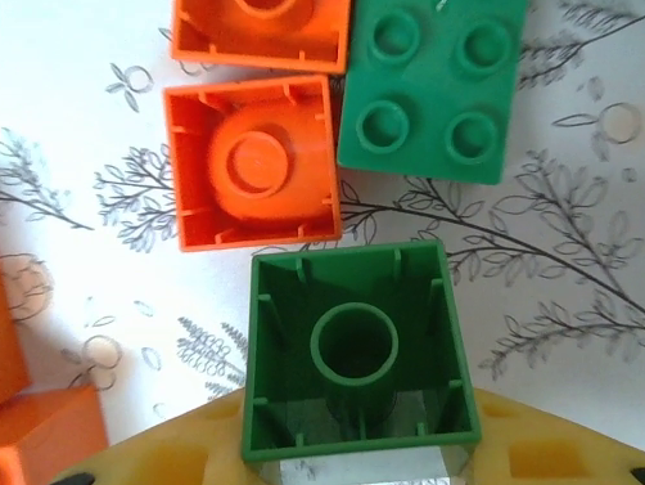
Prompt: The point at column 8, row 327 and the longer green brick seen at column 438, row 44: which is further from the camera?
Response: point at column 8, row 327

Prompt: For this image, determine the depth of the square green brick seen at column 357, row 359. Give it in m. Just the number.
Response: 0.094

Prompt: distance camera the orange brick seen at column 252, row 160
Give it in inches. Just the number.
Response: 3.9

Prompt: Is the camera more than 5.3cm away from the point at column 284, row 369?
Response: yep

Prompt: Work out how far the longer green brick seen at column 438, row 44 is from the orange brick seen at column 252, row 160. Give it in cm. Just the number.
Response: 4.1

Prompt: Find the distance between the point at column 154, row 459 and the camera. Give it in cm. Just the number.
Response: 7.4

